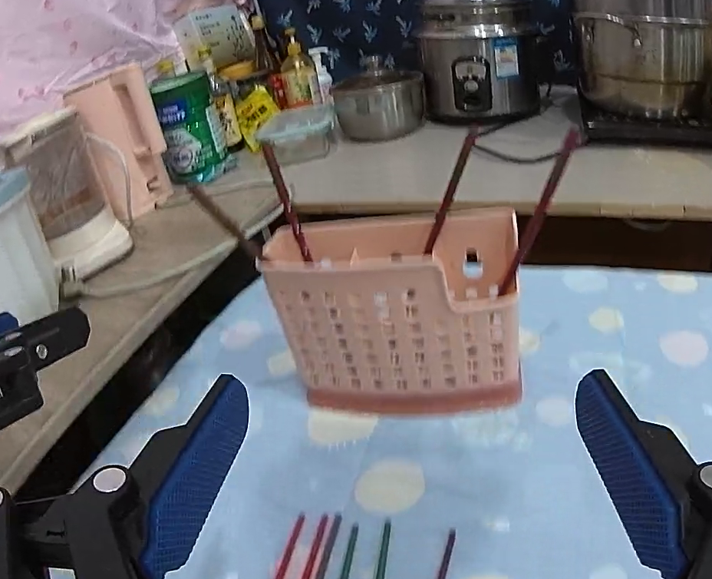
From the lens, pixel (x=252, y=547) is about 30.9 cm away.
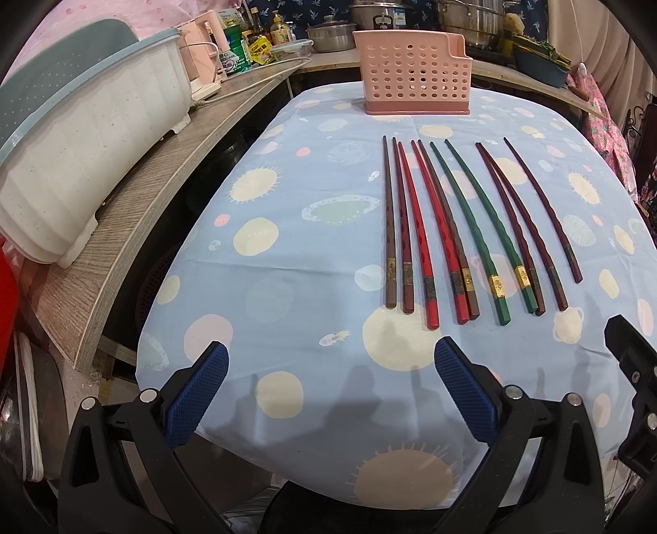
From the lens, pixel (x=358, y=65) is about 52.4 cm away.
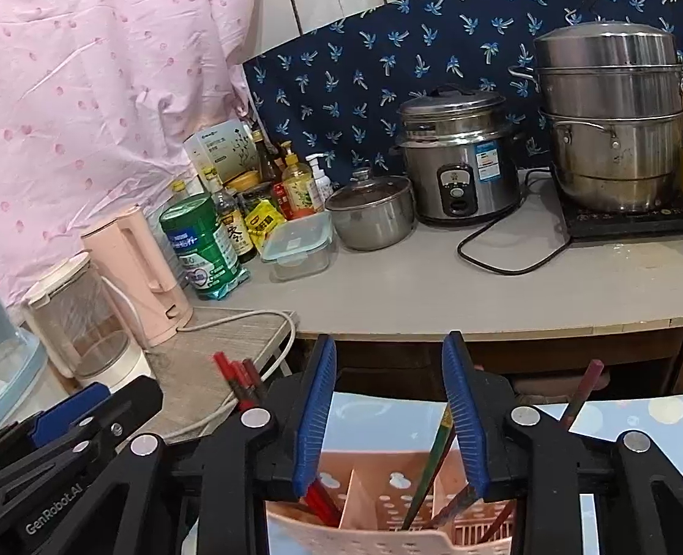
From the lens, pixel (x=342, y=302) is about 65.4 cm away.
